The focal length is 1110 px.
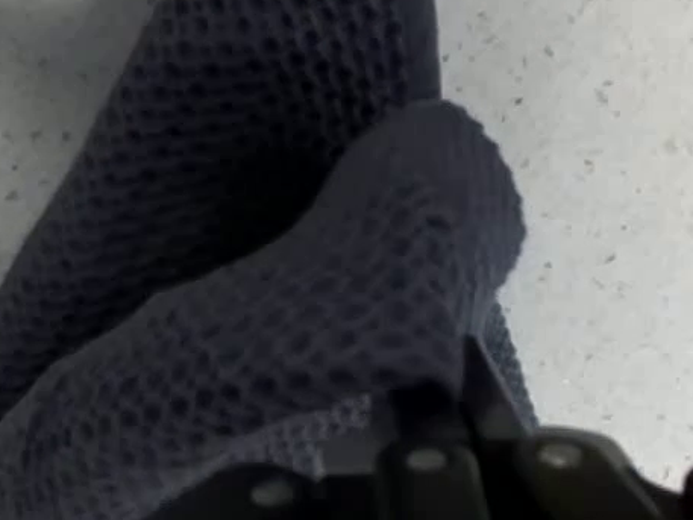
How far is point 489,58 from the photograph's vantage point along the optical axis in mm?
251

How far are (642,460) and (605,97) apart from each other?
0.361ft

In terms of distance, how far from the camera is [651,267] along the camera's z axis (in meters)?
0.285

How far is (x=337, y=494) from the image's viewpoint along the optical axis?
0.406 ft

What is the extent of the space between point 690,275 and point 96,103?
0.503ft

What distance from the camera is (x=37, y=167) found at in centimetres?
24.4

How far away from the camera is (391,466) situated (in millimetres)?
121

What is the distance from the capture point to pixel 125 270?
0.724 ft

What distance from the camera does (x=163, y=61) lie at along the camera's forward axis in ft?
0.676

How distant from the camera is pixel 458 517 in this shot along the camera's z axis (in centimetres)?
10.9

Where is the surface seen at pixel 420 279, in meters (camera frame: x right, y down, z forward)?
(0.010, 0.003, 0.153)

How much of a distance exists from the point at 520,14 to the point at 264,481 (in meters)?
0.155

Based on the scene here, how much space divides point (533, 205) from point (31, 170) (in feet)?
0.388

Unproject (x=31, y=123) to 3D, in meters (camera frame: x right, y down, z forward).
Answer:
(-0.069, -0.030, 0.239)

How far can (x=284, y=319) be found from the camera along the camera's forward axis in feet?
0.528

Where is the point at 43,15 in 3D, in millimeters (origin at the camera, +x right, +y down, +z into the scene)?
(-64, -51, 228)
